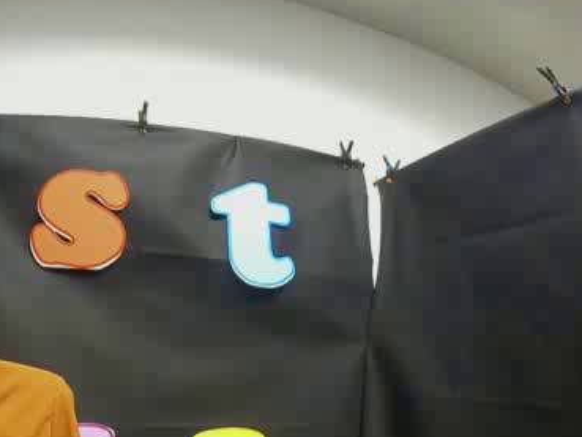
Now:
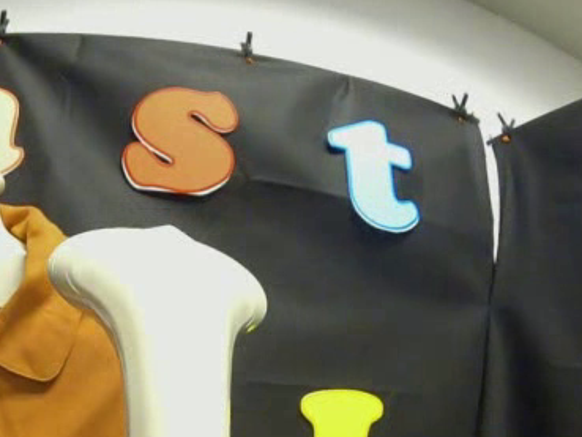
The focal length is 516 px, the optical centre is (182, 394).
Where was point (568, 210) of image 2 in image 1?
[440, 253]
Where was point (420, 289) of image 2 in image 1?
[300, 333]
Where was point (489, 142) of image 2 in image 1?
[373, 185]
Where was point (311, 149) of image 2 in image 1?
[196, 216]
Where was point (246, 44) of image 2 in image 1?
[142, 115]
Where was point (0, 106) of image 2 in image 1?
out of view
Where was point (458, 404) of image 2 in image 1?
[338, 432]
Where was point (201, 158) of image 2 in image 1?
[97, 236]
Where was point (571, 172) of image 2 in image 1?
[444, 214]
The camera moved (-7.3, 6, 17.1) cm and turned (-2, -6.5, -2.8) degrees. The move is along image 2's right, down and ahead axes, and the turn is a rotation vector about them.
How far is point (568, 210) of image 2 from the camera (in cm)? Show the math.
In image 1: (440, 253)
Lens distortion: too large to triangulate
Estimated depth ≈ 75.8 cm
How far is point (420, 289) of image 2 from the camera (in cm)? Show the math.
In image 1: (300, 333)
Lens distortion: too large to triangulate
Estimated depth ≈ 90.6 cm
